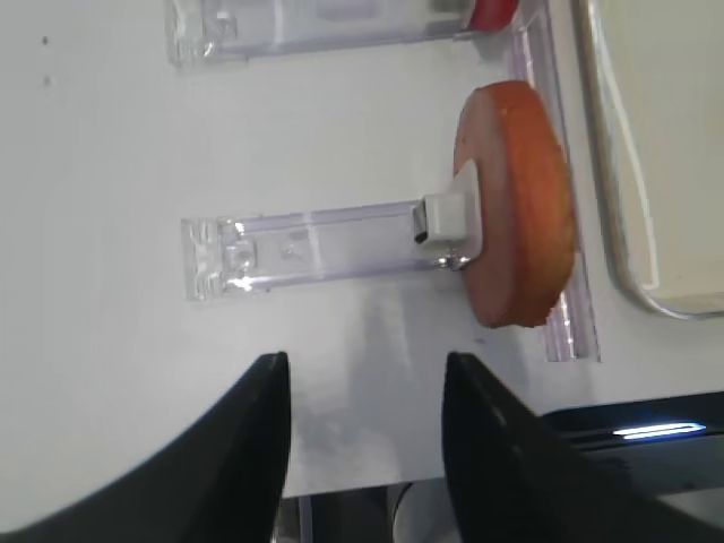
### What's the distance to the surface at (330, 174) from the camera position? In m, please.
0.272 m

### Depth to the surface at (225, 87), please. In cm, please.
27.6 cm

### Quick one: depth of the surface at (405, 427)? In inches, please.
10.1 in

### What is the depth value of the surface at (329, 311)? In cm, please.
26.3 cm

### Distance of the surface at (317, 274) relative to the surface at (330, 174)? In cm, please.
4.9 cm

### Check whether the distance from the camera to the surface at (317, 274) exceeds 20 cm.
Yes

